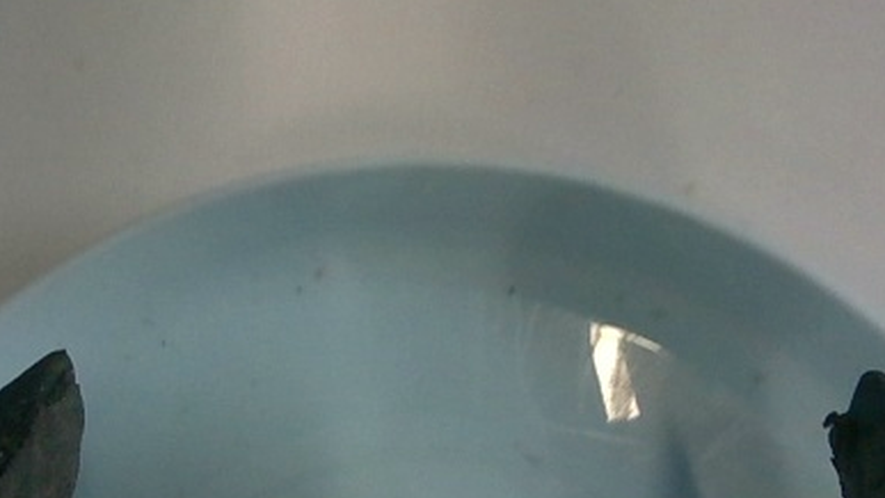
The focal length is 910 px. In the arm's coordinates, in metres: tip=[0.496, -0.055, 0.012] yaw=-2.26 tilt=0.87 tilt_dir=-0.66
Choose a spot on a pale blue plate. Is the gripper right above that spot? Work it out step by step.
Pale blue plate: pixel (380, 410)
Going straight down, the gripper lands at: (441, 414)
Offset right in the image ≈ -0.009 m
Offset up in the image ≈ 0.000 m
Image right, in the arm's axes = (cos(yaw), sin(yaw)) = (cos(-2.26), sin(-2.26)) = (-0.636, -0.772)
Image up, in the arm's axes = (-sin(yaw), cos(yaw)) = (0.772, -0.636)
Move = offset right × image right + offset up × image up = -0.009 × (-0.636, -0.772) + 0.000 × (0.772, -0.636) = (0.006, 0.007) m
Target = tip + move = (0.496, -0.055) + (0.006, 0.007) = (0.502, -0.048) m
Distance to move = √(0.006² + 0.007²) = 0.009 m
Lined up (within 0.02 m)? 0.009 < 0.02, so yes
